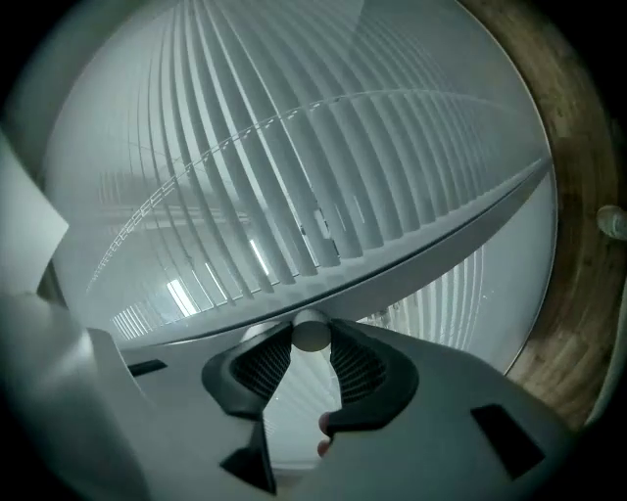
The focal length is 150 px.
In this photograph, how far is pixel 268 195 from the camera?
121 millimetres

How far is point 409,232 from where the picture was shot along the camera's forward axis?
130 mm

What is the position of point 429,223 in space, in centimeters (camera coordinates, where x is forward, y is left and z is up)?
(12.9, -12.3, 2.6)

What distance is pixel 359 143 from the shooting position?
0.116 m

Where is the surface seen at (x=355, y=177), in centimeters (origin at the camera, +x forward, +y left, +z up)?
(12.1, -3.9, 6.3)

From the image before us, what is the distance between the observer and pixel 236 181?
119mm

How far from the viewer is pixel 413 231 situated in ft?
0.427

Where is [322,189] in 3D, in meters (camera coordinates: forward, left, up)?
(0.122, -0.010, 0.051)

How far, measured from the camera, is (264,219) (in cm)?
12.5

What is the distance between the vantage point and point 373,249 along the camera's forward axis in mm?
131

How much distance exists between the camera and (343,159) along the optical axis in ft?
0.388

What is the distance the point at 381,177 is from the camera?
0.121 meters
